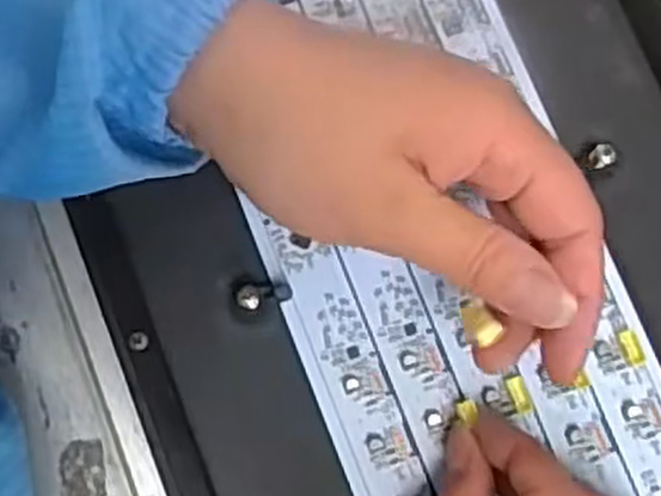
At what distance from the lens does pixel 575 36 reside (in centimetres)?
36.4

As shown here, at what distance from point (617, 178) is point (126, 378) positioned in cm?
19.6

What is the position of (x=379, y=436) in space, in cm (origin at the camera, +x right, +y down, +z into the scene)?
(1.8, 6.7, 34.2)

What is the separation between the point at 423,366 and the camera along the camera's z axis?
0.345 meters

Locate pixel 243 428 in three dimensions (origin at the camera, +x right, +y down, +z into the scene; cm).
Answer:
(-3.1, 6.5, 34.6)

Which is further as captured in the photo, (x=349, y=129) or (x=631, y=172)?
(x=631, y=172)

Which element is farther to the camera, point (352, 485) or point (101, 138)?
point (352, 485)

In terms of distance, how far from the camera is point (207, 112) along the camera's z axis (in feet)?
0.818

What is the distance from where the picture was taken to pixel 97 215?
35.4cm

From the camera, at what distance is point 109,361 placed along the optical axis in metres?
0.342

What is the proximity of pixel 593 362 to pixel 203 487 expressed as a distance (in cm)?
14.7

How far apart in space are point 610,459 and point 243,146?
0.183 m

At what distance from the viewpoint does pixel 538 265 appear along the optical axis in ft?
0.862

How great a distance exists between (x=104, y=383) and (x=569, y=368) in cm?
16.3

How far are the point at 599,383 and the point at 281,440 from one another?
116 millimetres

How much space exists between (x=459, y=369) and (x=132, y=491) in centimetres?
12.2

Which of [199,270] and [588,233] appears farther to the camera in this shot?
[199,270]

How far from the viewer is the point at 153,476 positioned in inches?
13.34

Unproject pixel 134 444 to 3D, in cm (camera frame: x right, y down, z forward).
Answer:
(-6.9, 6.9, 33.9)

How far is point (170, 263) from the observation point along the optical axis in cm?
35.2

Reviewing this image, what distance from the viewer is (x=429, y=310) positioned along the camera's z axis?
0.348 meters
